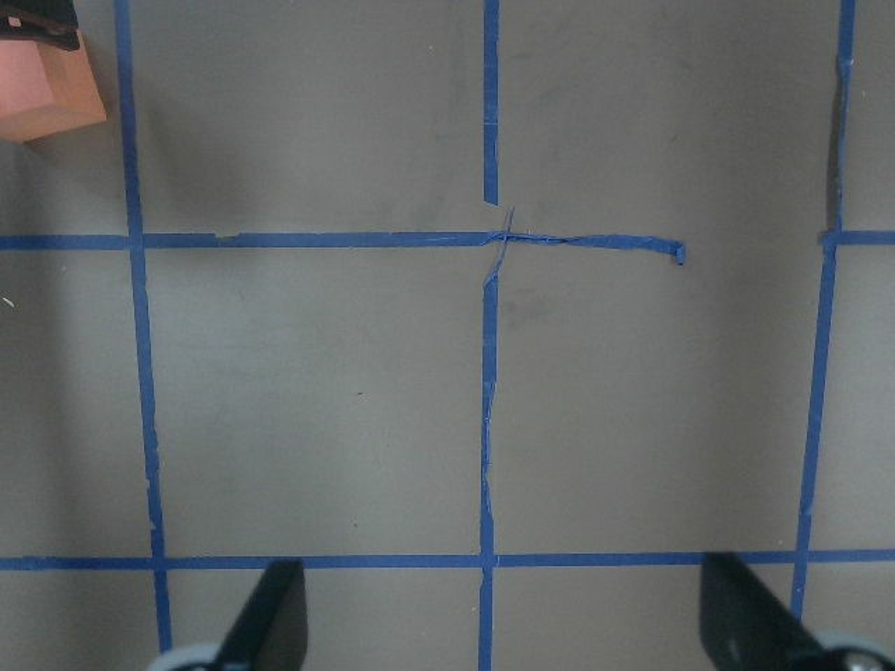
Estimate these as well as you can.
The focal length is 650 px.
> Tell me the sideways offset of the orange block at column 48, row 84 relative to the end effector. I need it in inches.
left by 9.7
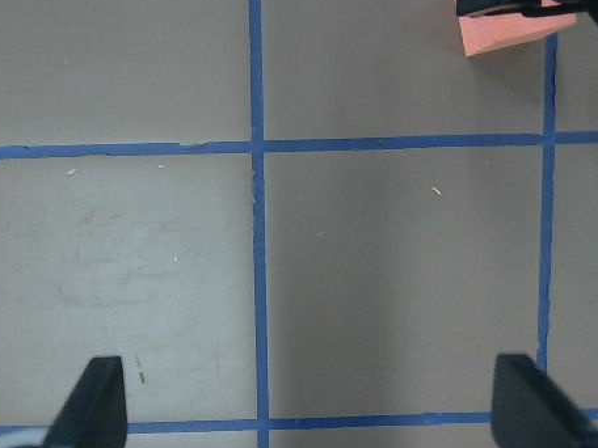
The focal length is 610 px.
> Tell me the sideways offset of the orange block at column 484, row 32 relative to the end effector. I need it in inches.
right by 5.6
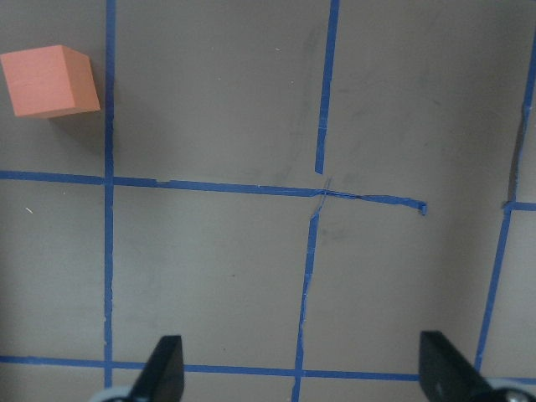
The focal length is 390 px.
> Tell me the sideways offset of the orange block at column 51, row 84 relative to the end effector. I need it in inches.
left by 8.9
